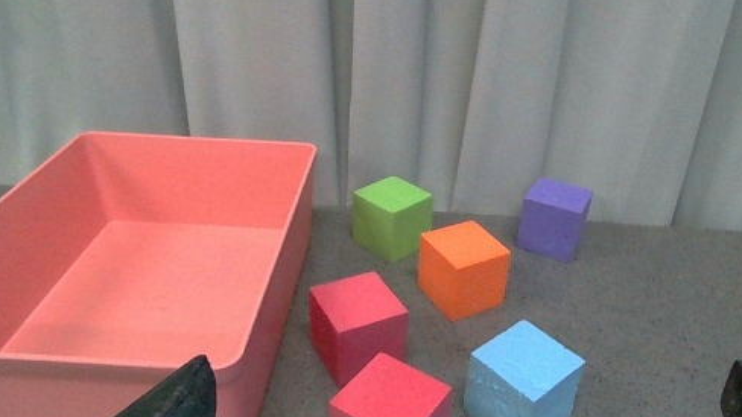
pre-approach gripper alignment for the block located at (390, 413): Left by 2 cm, down by 20 cm
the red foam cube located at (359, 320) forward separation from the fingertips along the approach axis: 30 cm
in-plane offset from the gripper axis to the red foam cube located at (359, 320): Left by 5 cm, down by 19 cm
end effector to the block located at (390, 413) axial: 21 cm
